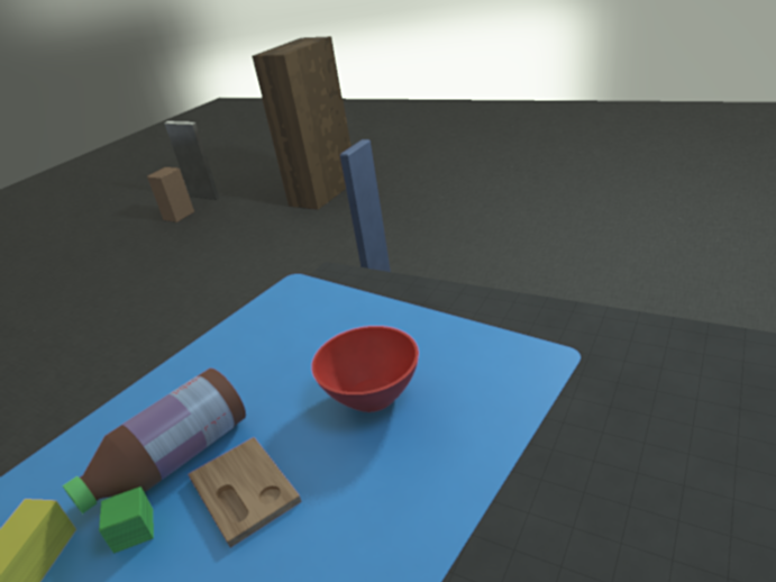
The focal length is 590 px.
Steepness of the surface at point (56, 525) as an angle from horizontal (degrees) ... 90
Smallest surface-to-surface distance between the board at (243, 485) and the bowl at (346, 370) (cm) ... 7.8
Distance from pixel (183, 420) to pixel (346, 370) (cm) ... 17.0
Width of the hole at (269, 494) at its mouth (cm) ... 1.9
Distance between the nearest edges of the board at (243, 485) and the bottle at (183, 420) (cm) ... 1.2
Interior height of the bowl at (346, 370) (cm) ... 4.8
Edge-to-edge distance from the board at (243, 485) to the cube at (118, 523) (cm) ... 3.8
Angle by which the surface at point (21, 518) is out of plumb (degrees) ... 90
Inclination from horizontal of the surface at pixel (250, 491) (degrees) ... 0
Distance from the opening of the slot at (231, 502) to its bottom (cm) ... 0.7
